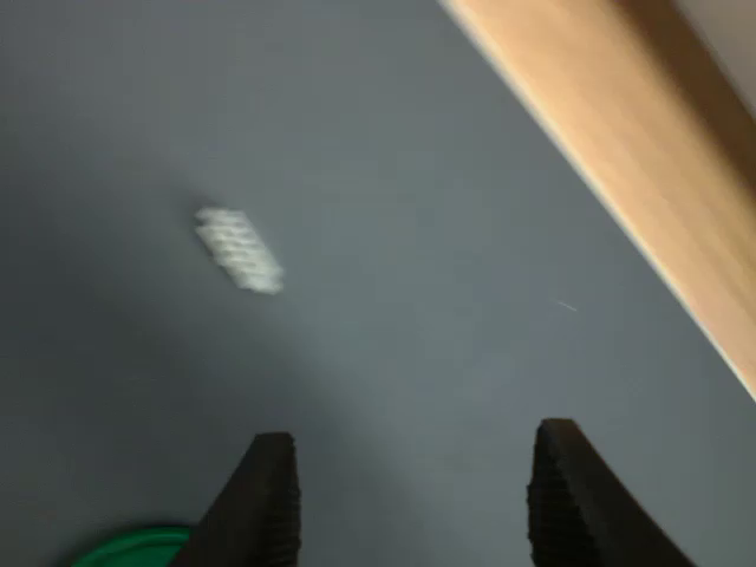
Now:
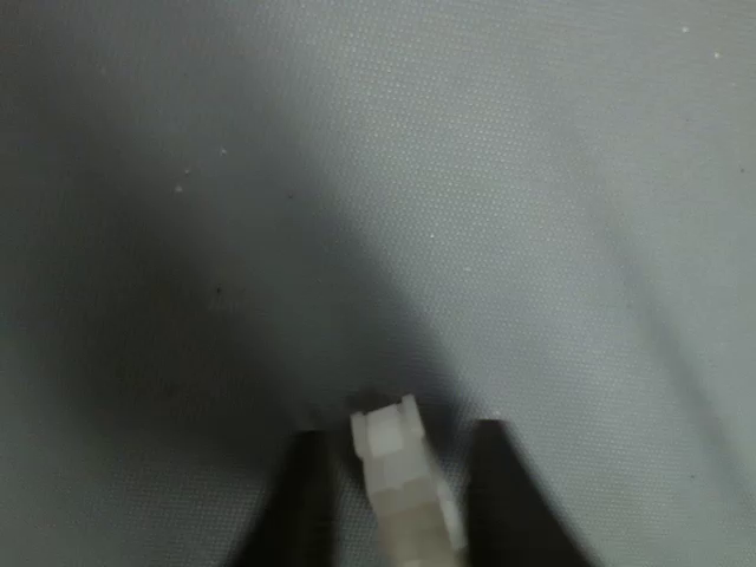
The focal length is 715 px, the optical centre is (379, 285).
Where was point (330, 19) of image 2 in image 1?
[148, 39]
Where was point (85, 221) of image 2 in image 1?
[43, 143]
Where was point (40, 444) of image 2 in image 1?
[31, 260]
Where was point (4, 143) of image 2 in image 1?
[1, 110]
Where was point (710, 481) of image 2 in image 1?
[385, 250]
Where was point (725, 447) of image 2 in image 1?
[389, 230]
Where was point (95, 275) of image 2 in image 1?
[50, 170]
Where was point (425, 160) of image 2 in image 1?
[205, 99]
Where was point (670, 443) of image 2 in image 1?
[359, 231]
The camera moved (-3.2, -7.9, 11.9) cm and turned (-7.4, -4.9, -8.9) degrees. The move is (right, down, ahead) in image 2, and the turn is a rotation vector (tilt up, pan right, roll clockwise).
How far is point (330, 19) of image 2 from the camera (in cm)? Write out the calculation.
In image 1: (148, 39)
Lens distortion: small
Corrected for the turn = (148, 39) rotated by (7.4, 4.9, 8.9) degrees = (252, -93)
Disparity in y = -93 - 19 = -112 px
Pixels from centre = -93 - 285 = -378 px
Depth = (focal length * move down - pixels from centre * move ahead) / disparity = (715 * (-7.9) - (-378) * 11.9) / (-112) = (-5648.5 - (-4498.2)) / (-112) = -1150.3 / (-112) = 10.3 cm
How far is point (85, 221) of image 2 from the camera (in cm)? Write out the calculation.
In image 1: (43, 143)
Lens distortion: small
Corrected for the turn = (43, 143) rotated by (7.4, 4.9, 8.9) degrees = (136, 4)
Disparity in y = 4 - 221 = -217 px
Pixels from centre = 4 - 285 = -281 px
Depth = (focal length * move down - pixels from centre * move ahead) / disparity = (715 * (-7.9) - (-281) * 11.9) / (-217) = (-5648.5 - (-3343.9)) / (-217) = -2304.6 / (-217) = 10.6 cm
